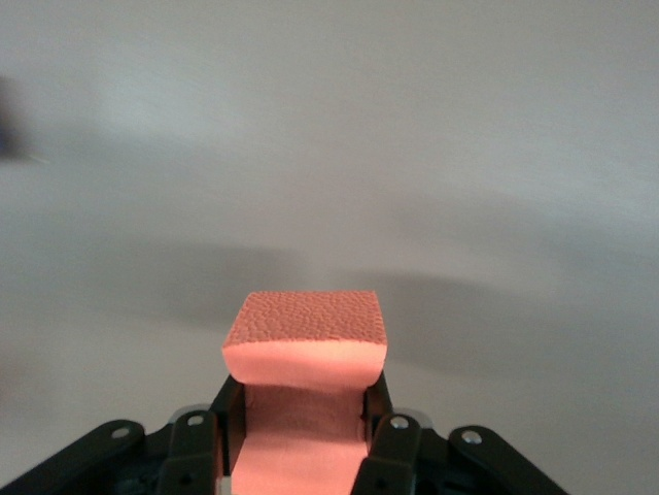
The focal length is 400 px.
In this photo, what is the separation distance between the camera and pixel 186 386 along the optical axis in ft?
1.08

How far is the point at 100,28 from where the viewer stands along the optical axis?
277mm

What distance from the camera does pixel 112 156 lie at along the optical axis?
29.5 cm

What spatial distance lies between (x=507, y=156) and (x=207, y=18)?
0.23m

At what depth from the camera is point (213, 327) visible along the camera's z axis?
0.32 metres

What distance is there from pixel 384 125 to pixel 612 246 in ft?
0.61

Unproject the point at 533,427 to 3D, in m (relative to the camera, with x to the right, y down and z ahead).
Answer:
(0.162, 0.141, 0.319)

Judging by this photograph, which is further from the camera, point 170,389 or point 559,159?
point 170,389

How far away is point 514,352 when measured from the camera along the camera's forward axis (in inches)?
12.11

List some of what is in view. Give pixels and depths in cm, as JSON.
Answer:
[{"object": "orange block", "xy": [304, 345], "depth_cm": 13.6}]

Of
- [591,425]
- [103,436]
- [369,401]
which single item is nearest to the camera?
[103,436]

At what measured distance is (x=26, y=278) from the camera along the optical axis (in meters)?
0.32

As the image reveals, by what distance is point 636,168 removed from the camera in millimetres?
276

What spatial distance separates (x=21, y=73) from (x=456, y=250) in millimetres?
341

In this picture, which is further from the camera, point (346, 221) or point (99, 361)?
point (99, 361)

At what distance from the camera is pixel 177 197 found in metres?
0.30

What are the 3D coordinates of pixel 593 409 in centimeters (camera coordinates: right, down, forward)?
(20.7, 12.5, 31.4)

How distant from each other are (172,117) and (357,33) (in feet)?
0.47
